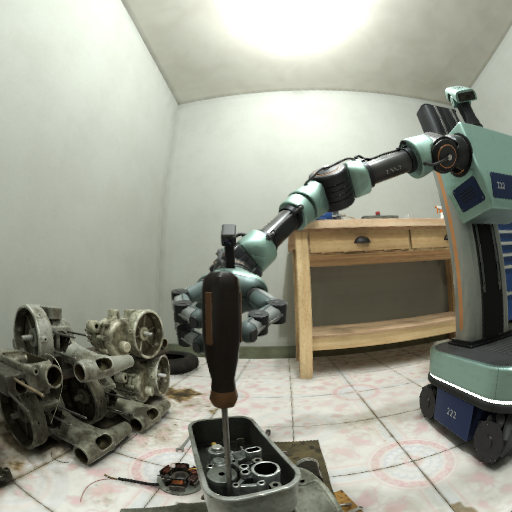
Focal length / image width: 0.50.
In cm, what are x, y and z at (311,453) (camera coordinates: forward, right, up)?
(53.7, 15.2, -54.0)

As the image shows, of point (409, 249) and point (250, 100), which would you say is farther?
point (250, 100)

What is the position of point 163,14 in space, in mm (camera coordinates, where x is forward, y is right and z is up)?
(1283, -743, 1941)

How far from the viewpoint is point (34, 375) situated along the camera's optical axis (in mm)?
372

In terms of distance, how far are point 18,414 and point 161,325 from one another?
700 mm

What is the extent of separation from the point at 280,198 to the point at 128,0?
217.2cm

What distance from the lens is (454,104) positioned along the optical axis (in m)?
0.568

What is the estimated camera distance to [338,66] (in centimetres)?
191.8

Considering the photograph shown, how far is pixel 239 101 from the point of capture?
2.350m

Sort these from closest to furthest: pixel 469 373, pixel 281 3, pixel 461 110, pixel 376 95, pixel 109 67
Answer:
pixel 469 373 → pixel 461 110 → pixel 109 67 → pixel 281 3 → pixel 376 95

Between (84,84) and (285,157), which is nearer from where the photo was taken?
(84,84)

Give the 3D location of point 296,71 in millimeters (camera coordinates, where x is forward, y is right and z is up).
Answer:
(2034, 401, 1827)

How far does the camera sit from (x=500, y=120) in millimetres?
1441

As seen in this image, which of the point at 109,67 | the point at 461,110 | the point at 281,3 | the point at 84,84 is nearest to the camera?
the point at 461,110

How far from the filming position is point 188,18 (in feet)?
4.493

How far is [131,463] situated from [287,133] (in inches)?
99.39

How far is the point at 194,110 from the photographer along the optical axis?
239.6 cm

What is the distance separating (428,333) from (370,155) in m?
1.636

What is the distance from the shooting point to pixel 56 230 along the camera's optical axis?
0.965 meters

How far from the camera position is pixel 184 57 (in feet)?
5.882

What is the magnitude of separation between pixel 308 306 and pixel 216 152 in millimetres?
1683

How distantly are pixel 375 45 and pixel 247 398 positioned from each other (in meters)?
2.864

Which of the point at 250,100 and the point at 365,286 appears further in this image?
the point at 250,100
